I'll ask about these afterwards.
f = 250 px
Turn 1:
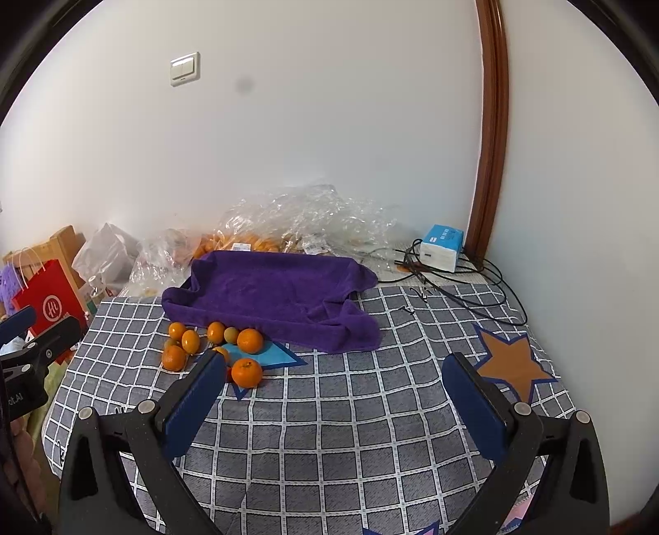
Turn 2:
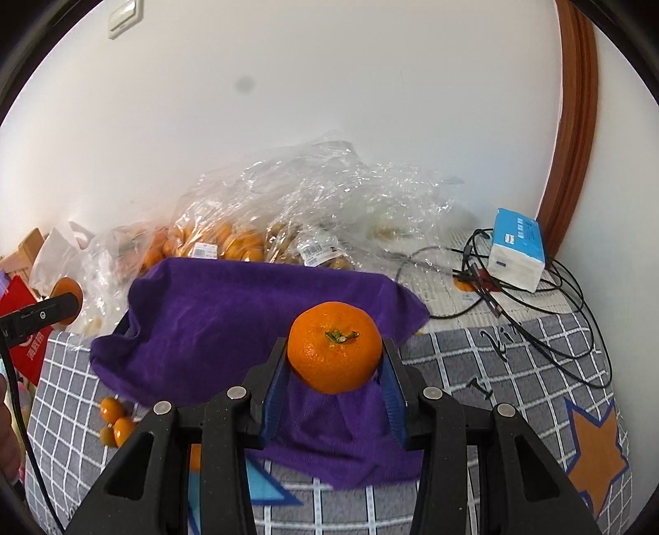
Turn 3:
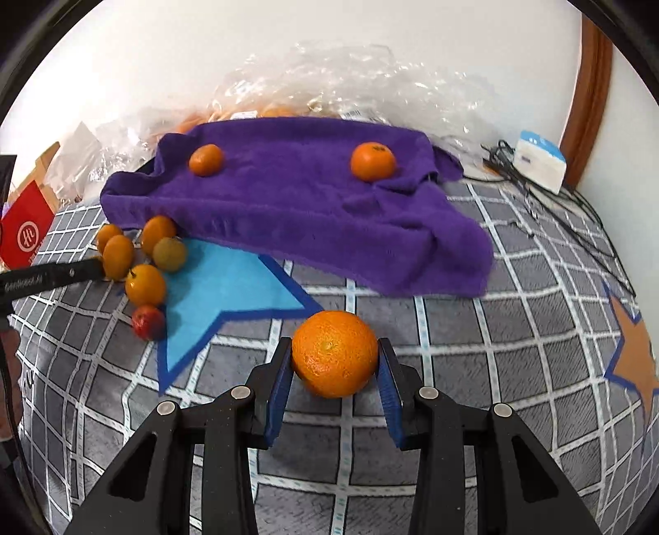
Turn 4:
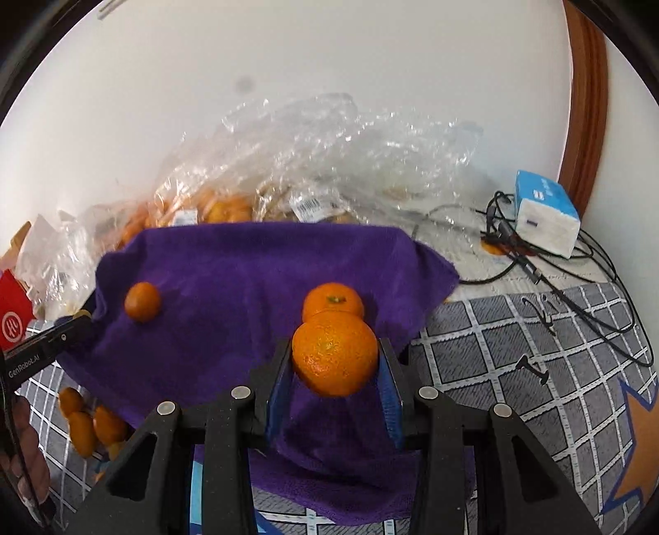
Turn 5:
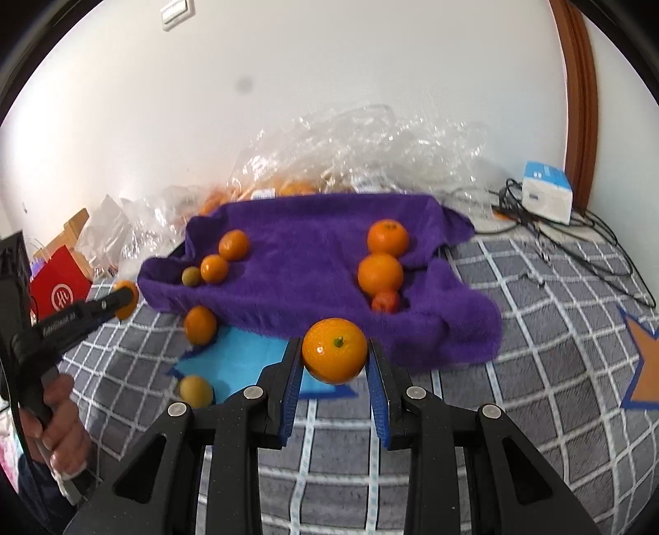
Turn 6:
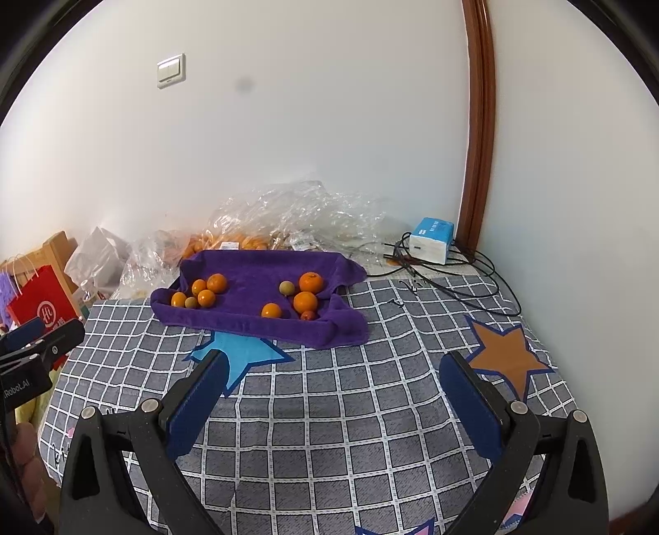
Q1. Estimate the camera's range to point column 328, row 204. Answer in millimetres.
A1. Around 569 mm.

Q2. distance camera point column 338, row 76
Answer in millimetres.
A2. Close to 458 mm.

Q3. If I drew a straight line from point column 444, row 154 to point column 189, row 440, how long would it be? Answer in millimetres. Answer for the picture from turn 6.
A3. My estimate is 729 mm.

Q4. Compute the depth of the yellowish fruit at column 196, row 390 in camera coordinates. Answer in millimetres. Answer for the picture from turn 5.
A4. Around 156 mm.

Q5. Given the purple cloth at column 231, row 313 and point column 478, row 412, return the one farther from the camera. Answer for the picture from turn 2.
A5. The purple cloth at column 231, row 313, I'd say.

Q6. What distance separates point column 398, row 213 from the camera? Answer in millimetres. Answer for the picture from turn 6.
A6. 664 mm.

